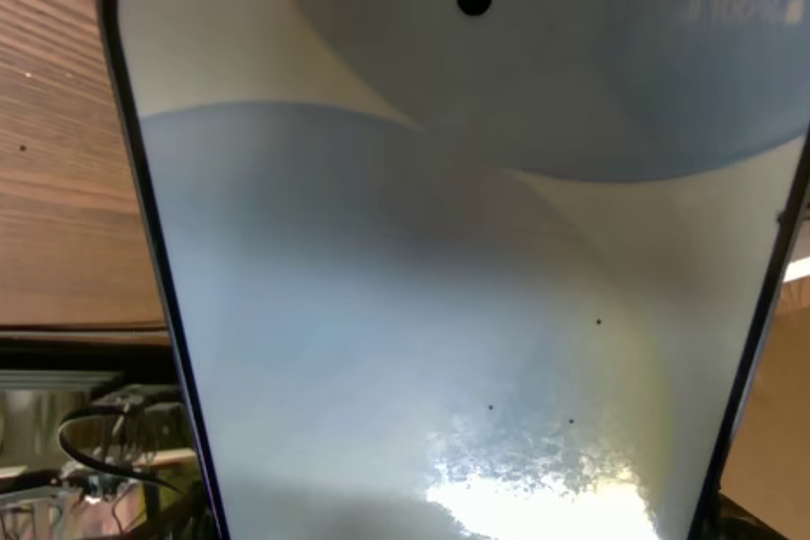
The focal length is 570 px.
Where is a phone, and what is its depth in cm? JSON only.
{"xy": [475, 189], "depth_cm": 6.3}
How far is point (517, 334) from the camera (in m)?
0.07
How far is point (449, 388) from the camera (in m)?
0.07
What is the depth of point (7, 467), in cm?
112.2
